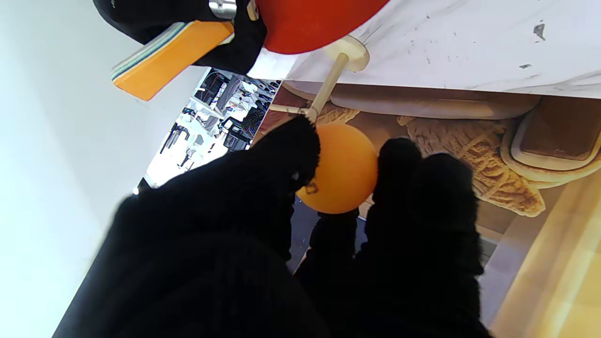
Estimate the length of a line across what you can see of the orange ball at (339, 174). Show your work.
Physical size ≈ 3.9 cm
Edges: (328, 213), (354, 128)
Size in the image = √((354 - 328)² + (213 - 128)²) = 89 px
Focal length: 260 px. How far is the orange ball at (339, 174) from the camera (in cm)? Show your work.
Distance = focal length · physical size / size in the image = 260 · 3.9 / 89 = 11.4 cm
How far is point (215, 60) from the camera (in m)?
0.197
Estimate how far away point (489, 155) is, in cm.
44.4
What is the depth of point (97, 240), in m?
1.037
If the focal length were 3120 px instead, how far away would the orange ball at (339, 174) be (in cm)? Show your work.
Distance = focal length · physical size / size in the image = 3120 · 3.9 / 89 = 136.7 cm
